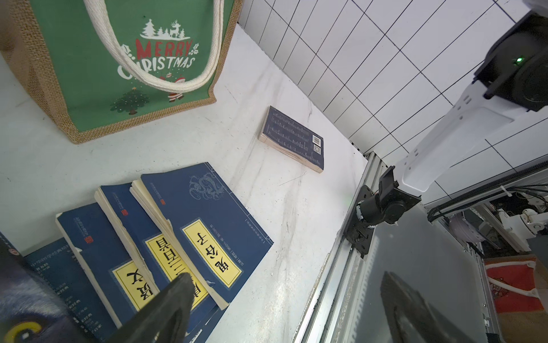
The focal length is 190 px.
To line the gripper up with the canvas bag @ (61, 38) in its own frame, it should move 21 centimeters left and 11 centimeters up.
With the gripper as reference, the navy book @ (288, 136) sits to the right.
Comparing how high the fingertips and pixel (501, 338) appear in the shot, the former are higher.
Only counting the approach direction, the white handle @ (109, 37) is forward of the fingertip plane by 15 centimeters.
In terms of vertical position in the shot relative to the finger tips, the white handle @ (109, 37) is further up.
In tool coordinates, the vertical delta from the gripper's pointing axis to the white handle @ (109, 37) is 11 centimeters up.
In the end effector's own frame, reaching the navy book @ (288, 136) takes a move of 1 centimeter right, 6 centimeters down and 42 centimeters forward.
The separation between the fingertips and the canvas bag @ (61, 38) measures 29 centimeters.
